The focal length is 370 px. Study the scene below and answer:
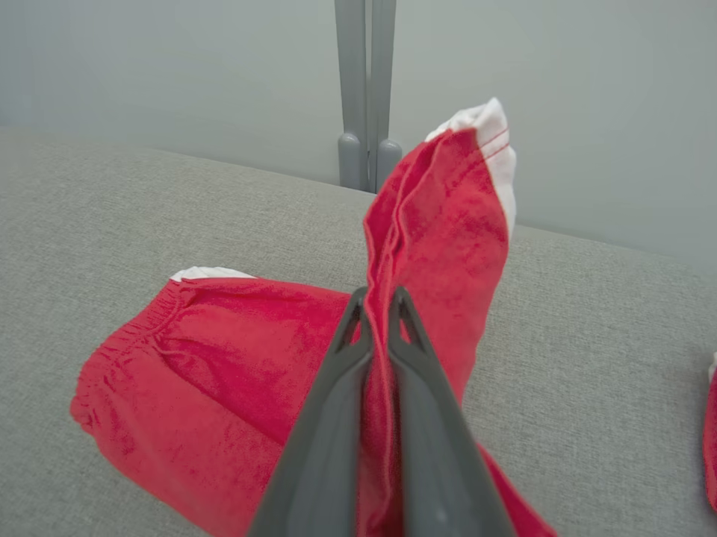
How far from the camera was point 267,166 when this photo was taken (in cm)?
73.7

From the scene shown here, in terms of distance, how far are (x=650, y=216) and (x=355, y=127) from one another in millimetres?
490

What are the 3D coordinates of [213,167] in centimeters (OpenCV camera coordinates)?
(-15.1, -10.5, 38.5)

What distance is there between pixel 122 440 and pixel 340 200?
0.823 feet

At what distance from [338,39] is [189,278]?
43.2cm

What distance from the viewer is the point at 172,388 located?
0.182 m

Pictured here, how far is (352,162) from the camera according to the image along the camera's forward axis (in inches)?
26.09

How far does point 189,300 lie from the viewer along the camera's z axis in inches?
8.85

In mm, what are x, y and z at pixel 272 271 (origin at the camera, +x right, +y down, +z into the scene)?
(-66, 3, 286)

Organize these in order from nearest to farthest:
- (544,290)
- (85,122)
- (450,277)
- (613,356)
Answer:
(450,277), (613,356), (544,290), (85,122)

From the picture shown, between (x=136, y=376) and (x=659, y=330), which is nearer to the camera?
(x=136, y=376)

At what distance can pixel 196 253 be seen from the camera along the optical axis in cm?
29.8

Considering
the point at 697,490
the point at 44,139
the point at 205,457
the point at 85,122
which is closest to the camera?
the point at 205,457

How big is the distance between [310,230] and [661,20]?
0.442 m

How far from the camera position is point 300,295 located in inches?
8.88

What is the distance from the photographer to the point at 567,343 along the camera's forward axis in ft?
0.839

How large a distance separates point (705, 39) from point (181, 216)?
0.574m

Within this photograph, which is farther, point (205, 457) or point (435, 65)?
point (435, 65)

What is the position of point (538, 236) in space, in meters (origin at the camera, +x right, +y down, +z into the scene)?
(0.161, -0.029, 0.328)

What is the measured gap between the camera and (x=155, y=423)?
0.174 meters

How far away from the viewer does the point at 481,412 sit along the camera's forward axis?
225 millimetres

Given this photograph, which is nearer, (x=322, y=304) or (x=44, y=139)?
(x=322, y=304)
